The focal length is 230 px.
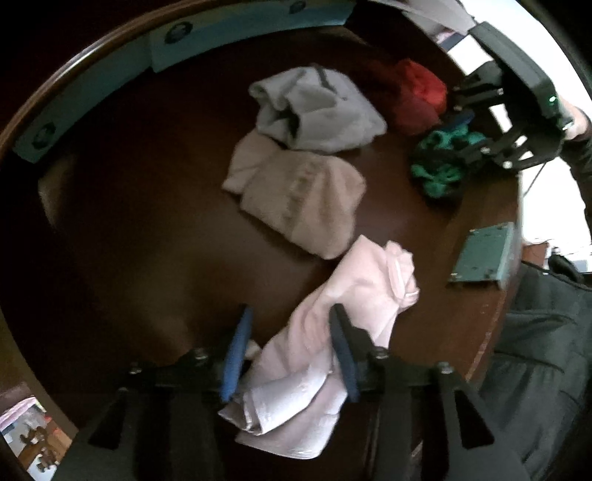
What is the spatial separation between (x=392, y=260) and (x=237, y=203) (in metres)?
0.089

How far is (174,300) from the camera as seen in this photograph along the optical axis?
3.88 inches

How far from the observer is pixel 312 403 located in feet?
0.295

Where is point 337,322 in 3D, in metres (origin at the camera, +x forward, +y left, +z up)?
(0.095, -0.021, -0.031)

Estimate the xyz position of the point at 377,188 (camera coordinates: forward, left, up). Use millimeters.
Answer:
(144, -61, 45)

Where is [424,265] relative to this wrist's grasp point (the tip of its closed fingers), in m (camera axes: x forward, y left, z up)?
(0.018, -0.102, 0.025)

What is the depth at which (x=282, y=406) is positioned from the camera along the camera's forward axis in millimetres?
82

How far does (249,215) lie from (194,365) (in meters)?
0.076

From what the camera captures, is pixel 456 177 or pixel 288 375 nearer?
pixel 288 375

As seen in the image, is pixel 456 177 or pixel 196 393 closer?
pixel 196 393

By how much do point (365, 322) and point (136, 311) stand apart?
11.6 cm

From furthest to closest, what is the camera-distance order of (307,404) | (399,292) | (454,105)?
(454,105) → (399,292) → (307,404)

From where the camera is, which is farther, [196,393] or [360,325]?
[360,325]

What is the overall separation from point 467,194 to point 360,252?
0.170 meters

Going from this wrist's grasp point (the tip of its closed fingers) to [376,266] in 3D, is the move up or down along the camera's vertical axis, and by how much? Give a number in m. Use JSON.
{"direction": "up", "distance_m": 0.027}

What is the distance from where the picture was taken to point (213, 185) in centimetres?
11.0

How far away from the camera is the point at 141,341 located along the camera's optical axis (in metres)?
0.091

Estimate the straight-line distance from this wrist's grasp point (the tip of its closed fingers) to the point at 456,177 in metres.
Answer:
0.158

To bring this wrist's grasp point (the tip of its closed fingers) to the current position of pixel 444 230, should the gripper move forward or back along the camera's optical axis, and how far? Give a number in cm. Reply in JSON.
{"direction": "forward", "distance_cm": 2.9}

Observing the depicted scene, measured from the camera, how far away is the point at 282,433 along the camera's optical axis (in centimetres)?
8.1

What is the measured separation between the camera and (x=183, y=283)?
0.331 feet

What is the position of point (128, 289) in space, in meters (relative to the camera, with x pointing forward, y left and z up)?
(0.092, 0.082, -0.019)

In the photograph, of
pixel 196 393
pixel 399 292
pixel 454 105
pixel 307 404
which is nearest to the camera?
pixel 196 393

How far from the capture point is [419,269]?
0.147 m

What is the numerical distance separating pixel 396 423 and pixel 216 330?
0.089 meters

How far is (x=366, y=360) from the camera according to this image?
0.070 m
